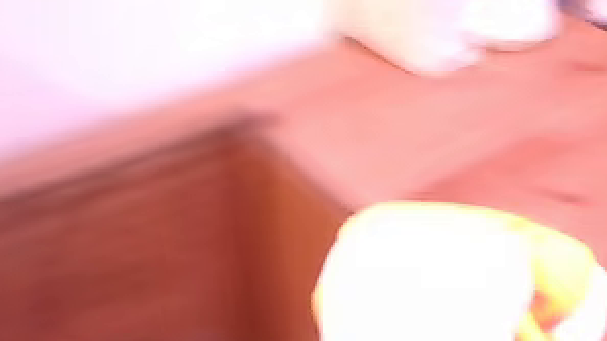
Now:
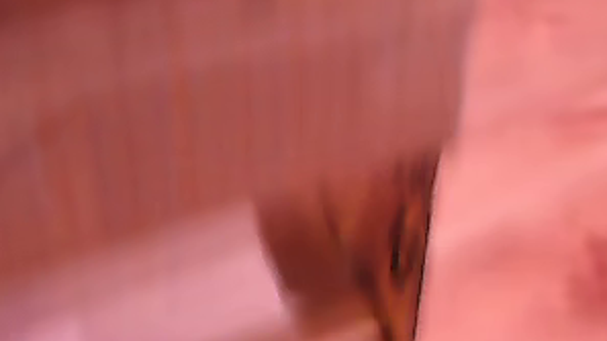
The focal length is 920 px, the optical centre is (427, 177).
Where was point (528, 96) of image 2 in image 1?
out of view
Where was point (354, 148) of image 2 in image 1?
out of view
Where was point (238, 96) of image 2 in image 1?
out of view
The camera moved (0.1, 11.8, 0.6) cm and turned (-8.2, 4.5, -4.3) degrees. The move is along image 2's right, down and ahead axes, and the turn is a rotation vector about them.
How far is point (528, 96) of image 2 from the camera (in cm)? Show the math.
Same point in image 1: out of view, so can't triangulate
Depth ≈ 50.2 cm
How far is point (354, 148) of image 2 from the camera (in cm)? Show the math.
Same point in image 1: out of view, so can't triangulate
Depth ≈ 26.3 cm
